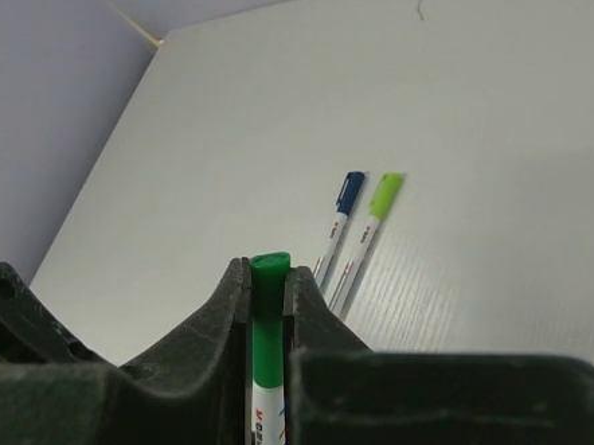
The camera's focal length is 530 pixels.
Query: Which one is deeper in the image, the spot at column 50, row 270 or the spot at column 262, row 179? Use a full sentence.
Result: Measured from the camera, the farther of the spot at column 262, row 179 and the spot at column 50, row 270 is the spot at column 50, row 270.
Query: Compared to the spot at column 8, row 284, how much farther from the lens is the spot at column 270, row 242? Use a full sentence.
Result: The spot at column 270, row 242 is more remote from the camera than the spot at column 8, row 284 by 0.312 meters.
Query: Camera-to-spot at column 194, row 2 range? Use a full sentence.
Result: The depth of the spot at column 194, row 2 is 0.745 meters.
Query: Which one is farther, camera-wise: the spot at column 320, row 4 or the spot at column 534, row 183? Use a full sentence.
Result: From the camera's viewpoint, the farther of the spot at column 320, row 4 and the spot at column 534, row 183 is the spot at column 320, row 4.
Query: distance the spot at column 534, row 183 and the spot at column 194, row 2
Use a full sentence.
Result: As the crow flies, the spot at column 534, row 183 to the spot at column 194, row 2 is 0.568 meters.
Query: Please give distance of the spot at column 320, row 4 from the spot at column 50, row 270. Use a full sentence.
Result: Between the spot at column 320, row 4 and the spot at column 50, row 270, the distance is 0.498 meters.
